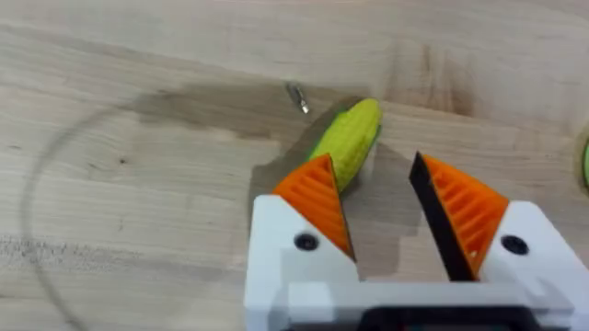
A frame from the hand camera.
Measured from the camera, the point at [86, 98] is 0.173 m away.
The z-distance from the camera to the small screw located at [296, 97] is 0.179 m.
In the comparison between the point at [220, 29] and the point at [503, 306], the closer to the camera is the point at [503, 306].
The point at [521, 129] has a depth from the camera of 0.204 m.
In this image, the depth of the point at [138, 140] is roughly 0.185 m.
